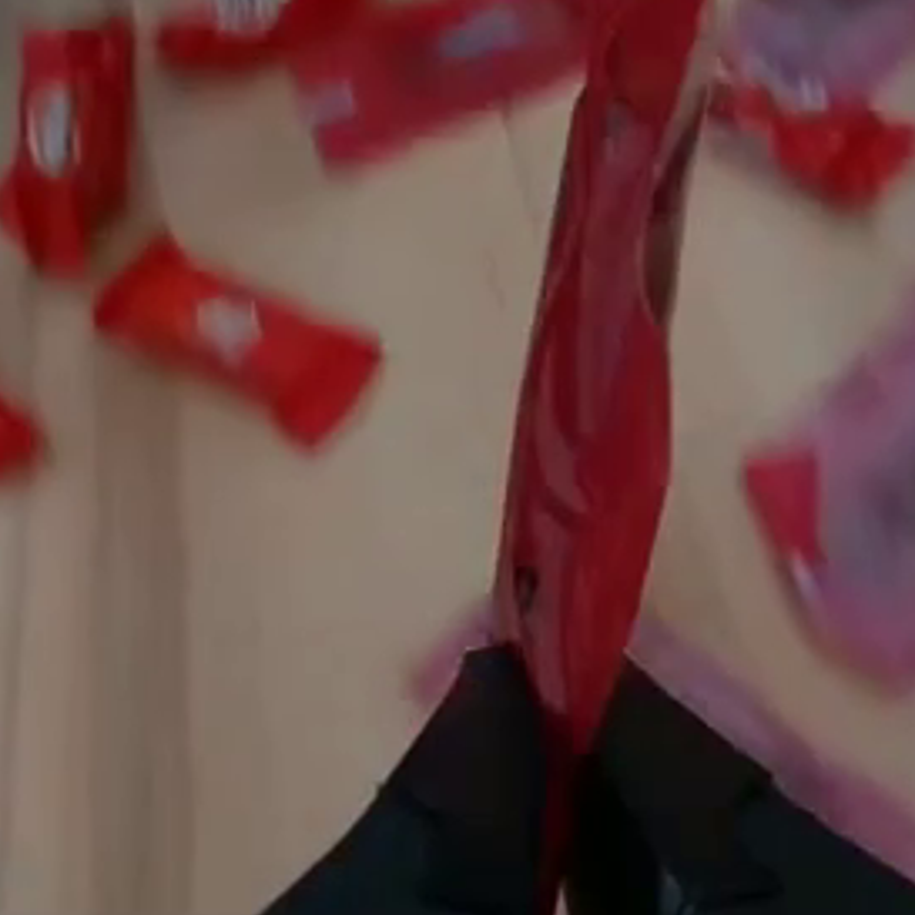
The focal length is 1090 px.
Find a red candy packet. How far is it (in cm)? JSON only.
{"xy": [58, 196], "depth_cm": 34.6}
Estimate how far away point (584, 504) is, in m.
0.088
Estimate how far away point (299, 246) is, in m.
0.338
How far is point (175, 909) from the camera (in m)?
0.248
